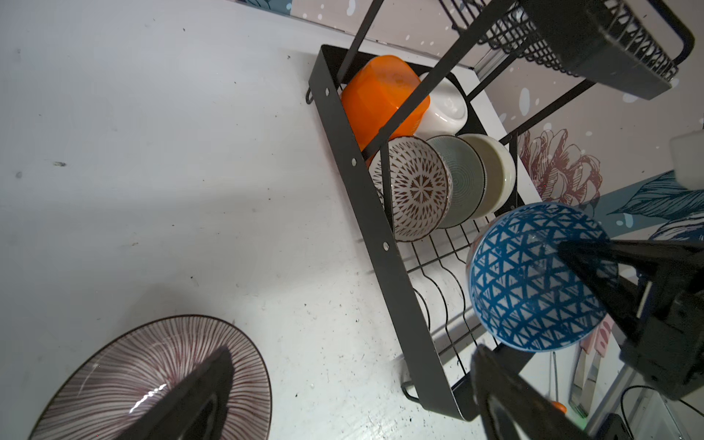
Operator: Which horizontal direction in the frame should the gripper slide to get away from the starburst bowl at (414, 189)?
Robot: left
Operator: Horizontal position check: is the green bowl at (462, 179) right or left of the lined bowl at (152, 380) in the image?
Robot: right
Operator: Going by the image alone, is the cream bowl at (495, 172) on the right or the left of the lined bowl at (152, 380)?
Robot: right
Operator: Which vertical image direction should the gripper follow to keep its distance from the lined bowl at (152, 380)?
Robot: up
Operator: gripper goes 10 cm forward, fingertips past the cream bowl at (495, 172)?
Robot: no
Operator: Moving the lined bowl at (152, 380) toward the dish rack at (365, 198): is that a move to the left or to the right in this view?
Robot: right
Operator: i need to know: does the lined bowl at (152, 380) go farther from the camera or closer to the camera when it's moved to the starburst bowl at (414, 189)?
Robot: farther
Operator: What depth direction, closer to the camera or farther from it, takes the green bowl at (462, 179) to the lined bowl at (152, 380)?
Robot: closer
